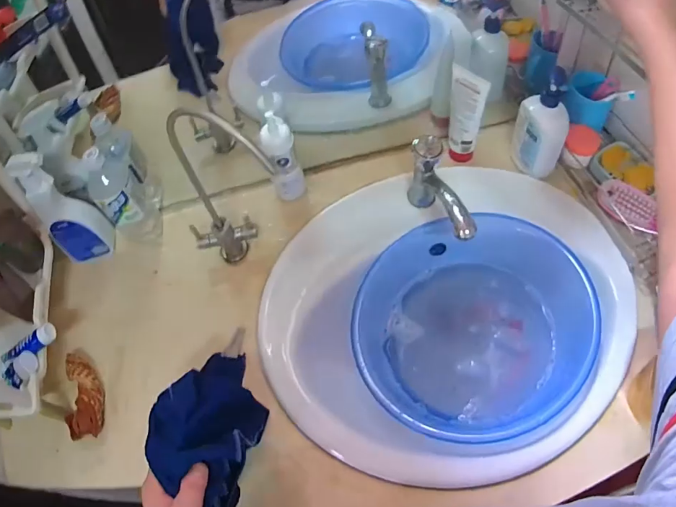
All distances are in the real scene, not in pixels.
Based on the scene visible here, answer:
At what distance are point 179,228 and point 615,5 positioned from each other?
69.5 cm

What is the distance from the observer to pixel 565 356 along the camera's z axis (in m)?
0.584

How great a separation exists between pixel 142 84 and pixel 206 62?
0.157 meters

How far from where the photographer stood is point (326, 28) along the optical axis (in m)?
0.952

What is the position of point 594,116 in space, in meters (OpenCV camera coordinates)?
(0.418, -0.217, 0.615)

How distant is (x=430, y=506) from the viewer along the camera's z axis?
46.2cm

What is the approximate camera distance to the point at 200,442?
39.3 centimetres

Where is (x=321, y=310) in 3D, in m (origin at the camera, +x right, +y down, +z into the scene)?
(-0.023, 0.079, 0.611)

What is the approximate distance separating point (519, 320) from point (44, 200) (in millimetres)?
733

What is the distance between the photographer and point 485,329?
25.22 inches

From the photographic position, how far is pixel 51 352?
607 mm

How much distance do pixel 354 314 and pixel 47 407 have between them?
523mm

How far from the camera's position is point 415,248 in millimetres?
666

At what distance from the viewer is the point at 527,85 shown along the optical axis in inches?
27.97

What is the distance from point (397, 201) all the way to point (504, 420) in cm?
36.3

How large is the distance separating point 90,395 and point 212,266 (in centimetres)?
28.1

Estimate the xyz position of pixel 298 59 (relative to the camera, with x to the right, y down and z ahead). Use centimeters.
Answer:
(-9.7, -42.5, 91.8)

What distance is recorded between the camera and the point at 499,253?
2.183 ft
